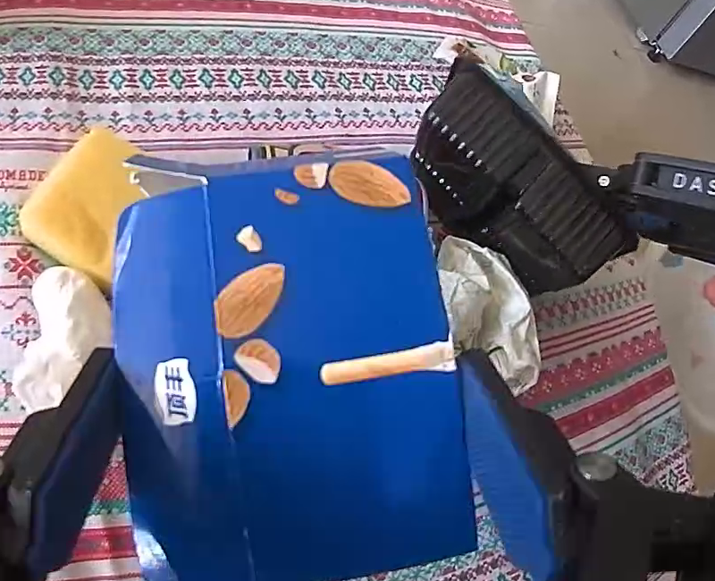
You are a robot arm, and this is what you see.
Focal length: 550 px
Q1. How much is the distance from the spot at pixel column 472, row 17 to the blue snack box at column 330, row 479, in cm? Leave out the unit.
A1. 41.9

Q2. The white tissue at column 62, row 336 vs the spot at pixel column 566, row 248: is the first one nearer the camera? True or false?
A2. True

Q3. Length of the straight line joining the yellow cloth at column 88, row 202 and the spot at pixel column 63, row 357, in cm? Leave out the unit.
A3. 6.9

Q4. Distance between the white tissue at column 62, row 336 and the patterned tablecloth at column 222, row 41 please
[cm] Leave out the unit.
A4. 21.4

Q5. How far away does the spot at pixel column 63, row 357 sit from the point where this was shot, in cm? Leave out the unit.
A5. 18.0

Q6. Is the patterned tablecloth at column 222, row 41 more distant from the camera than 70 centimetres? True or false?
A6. False

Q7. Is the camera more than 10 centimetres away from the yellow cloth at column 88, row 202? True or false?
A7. True

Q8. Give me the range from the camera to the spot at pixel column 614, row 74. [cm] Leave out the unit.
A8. 109.4

